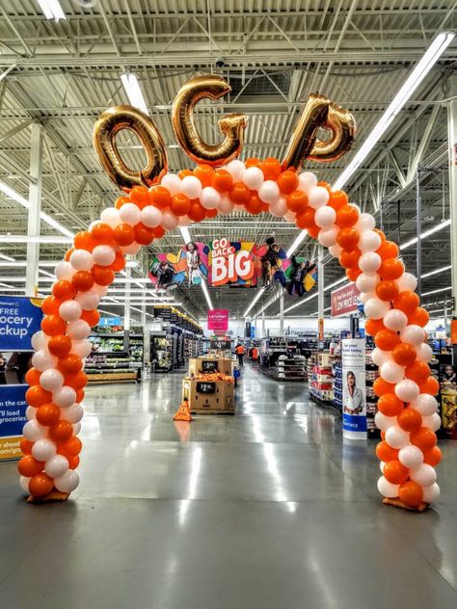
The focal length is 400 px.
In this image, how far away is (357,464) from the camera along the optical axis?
5195 millimetres

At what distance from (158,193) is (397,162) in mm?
9169

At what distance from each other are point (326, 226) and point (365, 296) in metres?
0.87

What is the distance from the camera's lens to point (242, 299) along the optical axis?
3803 cm

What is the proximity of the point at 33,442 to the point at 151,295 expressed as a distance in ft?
65.8

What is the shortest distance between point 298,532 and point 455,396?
5057mm

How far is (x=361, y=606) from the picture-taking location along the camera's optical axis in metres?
2.35

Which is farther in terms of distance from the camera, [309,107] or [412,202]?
[412,202]

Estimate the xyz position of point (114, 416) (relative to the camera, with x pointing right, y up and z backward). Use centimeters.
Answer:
(-245, -241, -850)

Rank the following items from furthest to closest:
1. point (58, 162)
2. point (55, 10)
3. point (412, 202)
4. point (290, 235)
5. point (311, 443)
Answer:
point (290, 235)
point (412, 202)
point (58, 162)
point (311, 443)
point (55, 10)

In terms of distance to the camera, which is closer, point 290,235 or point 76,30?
point 76,30

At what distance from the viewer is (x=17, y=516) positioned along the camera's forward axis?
352 cm

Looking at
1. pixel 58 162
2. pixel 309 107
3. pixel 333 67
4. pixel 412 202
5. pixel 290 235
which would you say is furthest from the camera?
pixel 290 235

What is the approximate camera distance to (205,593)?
97.0 inches

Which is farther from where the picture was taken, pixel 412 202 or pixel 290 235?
pixel 290 235

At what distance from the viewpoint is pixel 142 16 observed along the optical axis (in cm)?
642

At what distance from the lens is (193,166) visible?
467 inches

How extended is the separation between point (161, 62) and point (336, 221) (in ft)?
15.6

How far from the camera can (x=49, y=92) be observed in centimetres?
838

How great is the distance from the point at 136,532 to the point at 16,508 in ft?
4.33

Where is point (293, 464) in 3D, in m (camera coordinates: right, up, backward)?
(0.85, -2.10, -5.17)

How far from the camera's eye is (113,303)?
81.5 ft

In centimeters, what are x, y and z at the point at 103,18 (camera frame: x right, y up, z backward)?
(-203, 466, -645)
